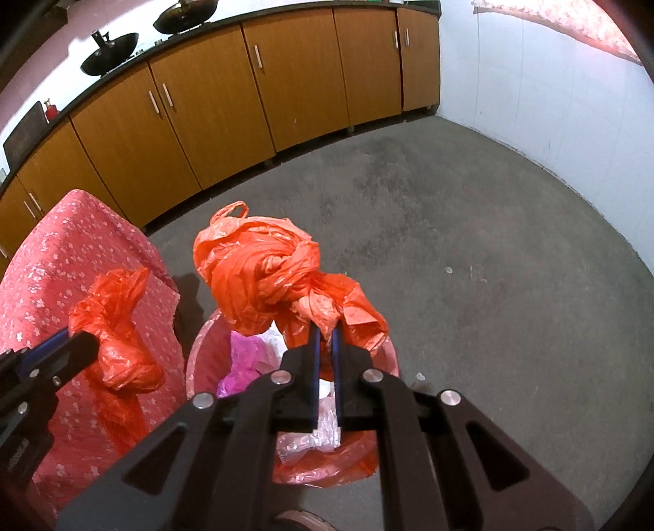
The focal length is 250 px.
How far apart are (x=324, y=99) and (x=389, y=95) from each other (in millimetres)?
406

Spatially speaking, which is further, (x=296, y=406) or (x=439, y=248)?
(x=439, y=248)

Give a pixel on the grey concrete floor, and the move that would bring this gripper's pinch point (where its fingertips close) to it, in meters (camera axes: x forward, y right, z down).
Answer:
(470, 245), offset (0.547, 0.441, -0.101)

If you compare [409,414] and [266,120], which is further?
[266,120]

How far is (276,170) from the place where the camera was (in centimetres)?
109.1

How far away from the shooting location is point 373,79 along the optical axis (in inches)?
39.18

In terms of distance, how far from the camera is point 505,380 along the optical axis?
0.43m

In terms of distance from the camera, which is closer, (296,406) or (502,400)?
(296,406)

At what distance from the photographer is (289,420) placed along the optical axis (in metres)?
0.06

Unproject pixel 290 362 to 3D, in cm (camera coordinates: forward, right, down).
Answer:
(8.7, -1.3, 3.5)

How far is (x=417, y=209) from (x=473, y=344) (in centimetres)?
48.7

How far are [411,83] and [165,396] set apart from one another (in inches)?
64.98

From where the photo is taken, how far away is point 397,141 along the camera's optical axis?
113.3cm

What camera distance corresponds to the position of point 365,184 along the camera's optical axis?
0.92 metres

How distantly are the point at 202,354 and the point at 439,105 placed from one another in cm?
181.1

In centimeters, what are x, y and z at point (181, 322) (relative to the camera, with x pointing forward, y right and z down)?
(66.3, -44.0, 16.8)

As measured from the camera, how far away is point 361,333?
0.12 m

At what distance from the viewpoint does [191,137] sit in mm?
809
